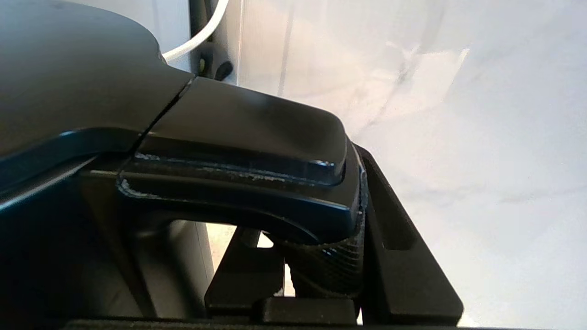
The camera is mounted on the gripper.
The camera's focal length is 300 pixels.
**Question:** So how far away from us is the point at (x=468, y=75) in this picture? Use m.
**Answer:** approx. 0.173 meters

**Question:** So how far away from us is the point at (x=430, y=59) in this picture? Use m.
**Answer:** approx. 0.185 meters

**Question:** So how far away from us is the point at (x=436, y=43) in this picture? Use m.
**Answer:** approx. 0.179 meters

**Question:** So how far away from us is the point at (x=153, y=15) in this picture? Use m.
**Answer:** approx. 0.355 meters

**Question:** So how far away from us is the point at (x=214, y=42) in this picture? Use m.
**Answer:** approx. 0.408 meters

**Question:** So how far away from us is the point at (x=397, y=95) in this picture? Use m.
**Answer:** approx. 0.212 meters

